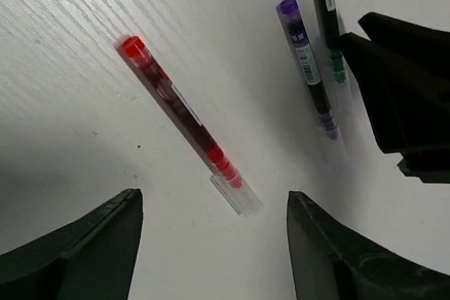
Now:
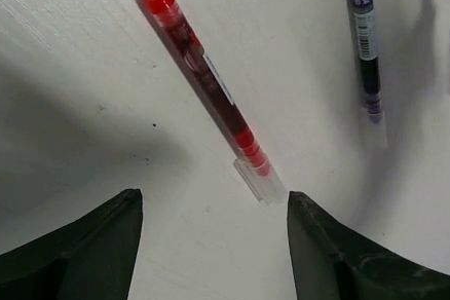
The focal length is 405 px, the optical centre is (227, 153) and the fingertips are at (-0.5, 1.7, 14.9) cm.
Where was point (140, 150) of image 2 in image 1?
[128, 168]
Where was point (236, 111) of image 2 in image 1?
[205, 130]
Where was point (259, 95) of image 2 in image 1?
[223, 117]
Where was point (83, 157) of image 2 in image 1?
[82, 175]
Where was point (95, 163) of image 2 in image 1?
[92, 180]
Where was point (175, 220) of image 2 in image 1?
[164, 231]
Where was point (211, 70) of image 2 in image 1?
[179, 98]
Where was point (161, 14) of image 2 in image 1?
[136, 57]
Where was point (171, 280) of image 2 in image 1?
[165, 291]
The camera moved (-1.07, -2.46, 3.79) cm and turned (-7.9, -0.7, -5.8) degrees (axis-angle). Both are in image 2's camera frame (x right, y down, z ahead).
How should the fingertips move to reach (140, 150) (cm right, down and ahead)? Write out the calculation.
Same point in image 1: (128, 168)
Lens distortion: small
Without the rotation = (128, 168) rotated by (7.9, 0.7, 5.8) degrees = (134, 102)
Parallax in y = 102 - 150 = -48 px
Pixels from centre = 102 - 153 = -51 px
Depth = (focal length * move down - pixels from centre * move ahead) / parallax = (405 * (-2.46) - (-51) * 3.79) / (-48) = (-996.3 - (-193.29)) / (-48) = -803.01 / (-48) = 16.7 cm
Right of the camera = (x - centre x) * depth / focal length = (140 - 227) * 16.7 / 405 = -3.6 cm
Down from the camera = (y - centre y) * depth / focal length = (150 - 153) * 16.7 / 405 = -0.1 cm
From the fingertips = (right, down, depth) - fingertips = (-3.6, -0.1, 16.7) - (-0.5, 1.7, 14.9) = (-3.1, -1.8, 1.8) cm
Between the fingers? no
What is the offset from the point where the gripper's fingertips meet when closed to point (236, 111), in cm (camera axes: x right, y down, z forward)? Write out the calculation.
Same point in image 1: (205, 130)
Lens distortion: small
Without the rotation = (205, 130) rotated by (7.9, 0.7, 5.8) degrees = (215, 71)
Parallax in y = 71 - 111 = -40 px
Pixels from centre = 71 - 153 = -82 px
Depth = (focal length * move down - pixels from centre * move ahead) / parallax = (405 * (-2.46) - (-82) * 3.79) / (-40) = (-996.3 - (-310.78)) / (-40) = -685.52 / (-40) = 17.1 cm
Right of the camera = (x - centre x) * depth / focal length = (236 - 227) * 17.1 / 405 = 0.4 cm
Down from the camera = (y - centre y) * depth / focal length = (111 - 153) * 17.1 / 405 = -1.8 cm
From the fingertips = (right, down, depth) - fingertips = (0.4, -1.8, 17.1) - (-0.5, 1.7, 14.9) = (0.9, -3.5, 2.2) cm
Between the fingers? no
